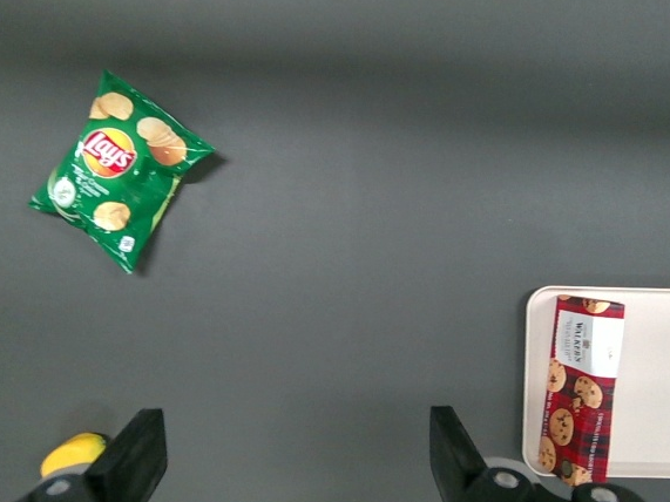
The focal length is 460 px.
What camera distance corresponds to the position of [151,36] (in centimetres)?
59.4

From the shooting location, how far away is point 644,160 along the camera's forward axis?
0.619 m

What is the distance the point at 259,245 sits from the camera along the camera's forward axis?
608 mm

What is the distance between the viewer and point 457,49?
606 millimetres

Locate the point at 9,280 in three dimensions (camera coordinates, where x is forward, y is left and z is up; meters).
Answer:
(0.590, 0.430, -0.040)

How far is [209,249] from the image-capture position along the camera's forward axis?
60.6 centimetres

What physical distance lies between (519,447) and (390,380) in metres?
0.203

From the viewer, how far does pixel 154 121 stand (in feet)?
1.853

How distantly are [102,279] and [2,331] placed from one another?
148 millimetres

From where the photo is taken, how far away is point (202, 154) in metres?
0.578

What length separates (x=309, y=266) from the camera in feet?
2.003

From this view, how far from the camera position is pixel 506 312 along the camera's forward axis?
61.8 centimetres

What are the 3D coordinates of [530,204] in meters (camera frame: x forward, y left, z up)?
(0.616, -0.263, 0.062)

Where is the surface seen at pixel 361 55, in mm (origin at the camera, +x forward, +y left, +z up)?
(603, -35, 256)

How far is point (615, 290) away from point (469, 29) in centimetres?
39.8

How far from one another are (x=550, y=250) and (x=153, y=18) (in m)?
0.609

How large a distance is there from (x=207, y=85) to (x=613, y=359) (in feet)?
1.967

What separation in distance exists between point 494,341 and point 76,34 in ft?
2.249
